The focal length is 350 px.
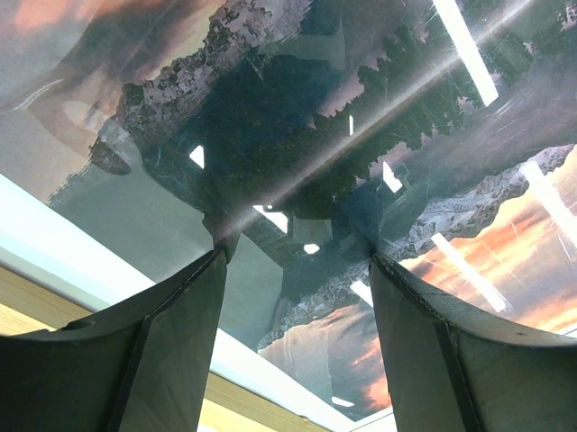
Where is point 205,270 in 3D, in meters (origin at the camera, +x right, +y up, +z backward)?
(-0.030, -0.018, -0.119)

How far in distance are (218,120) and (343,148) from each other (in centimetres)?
4.5

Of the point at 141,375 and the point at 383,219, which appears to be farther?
the point at 383,219

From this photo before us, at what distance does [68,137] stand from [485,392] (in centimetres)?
14.1

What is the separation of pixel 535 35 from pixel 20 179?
0.184 m

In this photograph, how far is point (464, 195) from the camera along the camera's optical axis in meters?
0.137

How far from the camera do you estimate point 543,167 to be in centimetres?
13.1

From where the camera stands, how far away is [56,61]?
110 mm

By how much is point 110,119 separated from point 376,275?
11.2 cm

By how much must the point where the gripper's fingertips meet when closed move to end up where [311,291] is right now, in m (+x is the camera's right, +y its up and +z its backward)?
(0.008, -0.015, -0.013)

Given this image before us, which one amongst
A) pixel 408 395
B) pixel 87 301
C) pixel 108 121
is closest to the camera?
pixel 408 395

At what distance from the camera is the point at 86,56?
0.110 m

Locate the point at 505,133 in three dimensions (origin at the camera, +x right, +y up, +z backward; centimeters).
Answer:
(7.5, 3.0, -12.4)

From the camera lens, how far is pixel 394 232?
0.478 ft

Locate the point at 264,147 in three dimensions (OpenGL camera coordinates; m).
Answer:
(-0.010, 0.025, -0.126)

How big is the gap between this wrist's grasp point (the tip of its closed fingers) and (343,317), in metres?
0.044

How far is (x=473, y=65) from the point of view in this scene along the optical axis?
0.112 m

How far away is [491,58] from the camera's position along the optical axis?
0.111m

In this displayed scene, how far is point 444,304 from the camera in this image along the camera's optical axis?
8.9 centimetres

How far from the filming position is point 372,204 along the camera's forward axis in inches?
5.46

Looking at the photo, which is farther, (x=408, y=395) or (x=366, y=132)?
(x=366, y=132)

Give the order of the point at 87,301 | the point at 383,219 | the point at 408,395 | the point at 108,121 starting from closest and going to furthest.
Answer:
the point at 408,395, the point at 108,121, the point at 383,219, the point at 87,301

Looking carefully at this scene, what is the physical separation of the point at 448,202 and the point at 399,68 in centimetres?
5.7

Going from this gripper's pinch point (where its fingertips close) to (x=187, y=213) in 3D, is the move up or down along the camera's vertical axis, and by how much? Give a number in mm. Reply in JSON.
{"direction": "up", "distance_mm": 20}

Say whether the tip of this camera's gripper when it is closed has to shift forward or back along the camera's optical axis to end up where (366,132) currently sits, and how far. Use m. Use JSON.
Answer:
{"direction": "back", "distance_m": 0.026}

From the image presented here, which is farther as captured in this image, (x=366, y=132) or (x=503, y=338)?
(x=366, y=132)

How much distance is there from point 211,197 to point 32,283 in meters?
0.095
